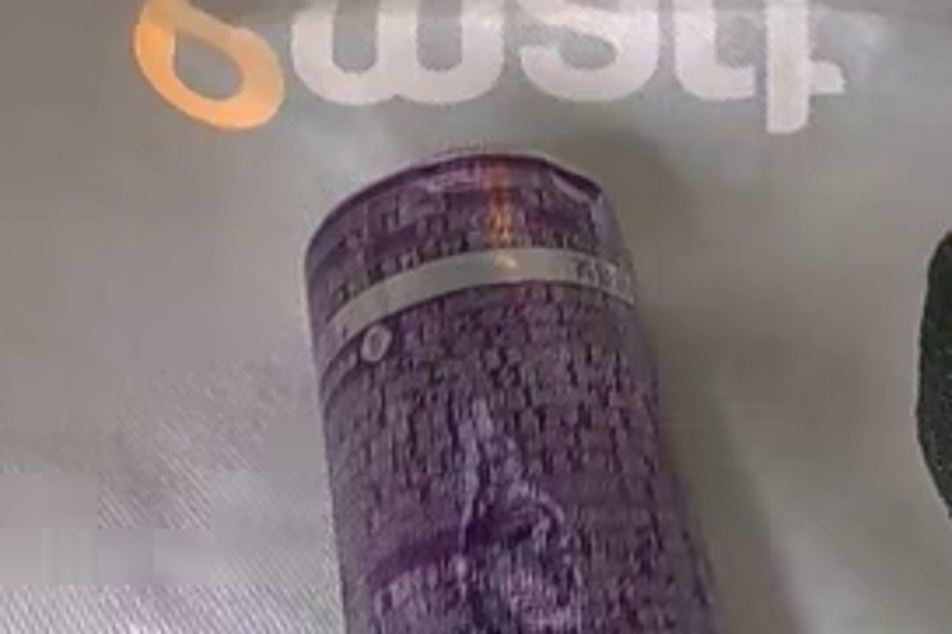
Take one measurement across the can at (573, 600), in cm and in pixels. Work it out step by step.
True span: about 5.3 cm
Edge pixels: (349, 626), (707, 586)
Span in pixels = sqrt((707 - 349)^2 + (626 - 586)^2) = 360 px
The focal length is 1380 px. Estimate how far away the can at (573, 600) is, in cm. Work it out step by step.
Depth = focal length * true span / span in pixels = 1380 * 5.3 / 360 = 20.3 cm
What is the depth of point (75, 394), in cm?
23.6
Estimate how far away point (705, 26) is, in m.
0.282
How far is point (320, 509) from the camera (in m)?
0.232
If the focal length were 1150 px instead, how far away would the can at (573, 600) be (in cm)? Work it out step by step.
Depth = focal length * true span / span in pixels = 1150 * 5.3 / 360 = 16.9 cm
